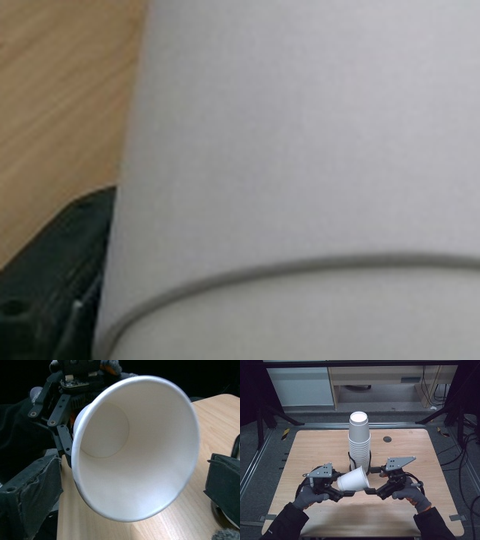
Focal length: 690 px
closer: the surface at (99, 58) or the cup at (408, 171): The cup at (408, 171)
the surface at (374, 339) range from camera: 4.9 cm
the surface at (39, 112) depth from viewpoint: 42.9 cm
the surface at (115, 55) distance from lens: 48.6 cm
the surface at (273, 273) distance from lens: 5.4 cm
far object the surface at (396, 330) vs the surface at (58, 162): The surface at (58, 162)
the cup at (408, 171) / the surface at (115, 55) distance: 45.4 cm
